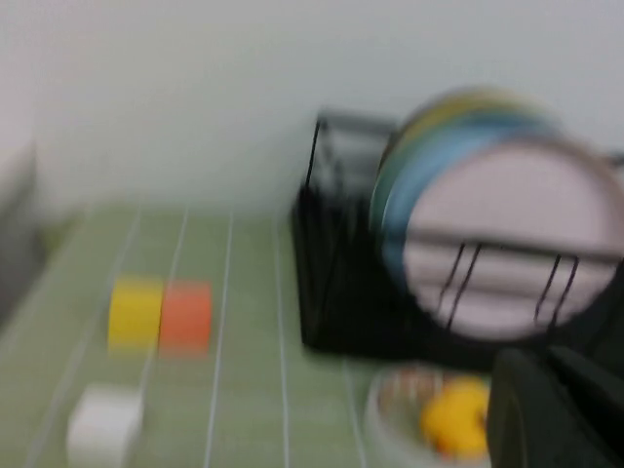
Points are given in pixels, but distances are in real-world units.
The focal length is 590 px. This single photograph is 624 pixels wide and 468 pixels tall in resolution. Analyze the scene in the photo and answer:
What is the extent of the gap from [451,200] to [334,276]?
0.12 m

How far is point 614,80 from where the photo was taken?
0.66 metres

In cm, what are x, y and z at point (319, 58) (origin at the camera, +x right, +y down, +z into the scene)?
(1.1, -19.3, 61.7)

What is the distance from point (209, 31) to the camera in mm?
594

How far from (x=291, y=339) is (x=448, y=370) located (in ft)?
0.43

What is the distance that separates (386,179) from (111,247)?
0.27m

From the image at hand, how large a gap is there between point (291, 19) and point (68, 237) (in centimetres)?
30.6

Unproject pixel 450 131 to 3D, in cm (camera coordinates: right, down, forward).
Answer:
(12.4, -9.7, 51.5)

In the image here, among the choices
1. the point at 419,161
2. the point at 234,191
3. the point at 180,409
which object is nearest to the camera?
the point at 180,409

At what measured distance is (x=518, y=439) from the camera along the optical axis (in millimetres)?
92

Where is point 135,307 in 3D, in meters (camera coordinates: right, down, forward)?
(-0.126, 0.047, 0.428)

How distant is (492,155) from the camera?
0.51 m

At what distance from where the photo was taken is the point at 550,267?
53.7 cm

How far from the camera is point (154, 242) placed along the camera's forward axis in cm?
59.1

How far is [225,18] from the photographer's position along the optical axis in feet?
1.93

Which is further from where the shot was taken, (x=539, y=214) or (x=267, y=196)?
(x=267, y=196)

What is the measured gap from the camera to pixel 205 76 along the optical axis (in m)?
0.61

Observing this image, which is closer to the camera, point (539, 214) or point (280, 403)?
point (280, 403)

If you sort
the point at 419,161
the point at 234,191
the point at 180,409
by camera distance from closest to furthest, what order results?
the point at 180,409, the point at 419,161, the point at 234,191

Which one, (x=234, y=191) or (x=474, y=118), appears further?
(x=234, y=191)

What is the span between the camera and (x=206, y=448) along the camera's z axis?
366 millimetres

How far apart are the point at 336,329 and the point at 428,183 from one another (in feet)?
0.49

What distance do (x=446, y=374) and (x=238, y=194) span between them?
12.86 inches
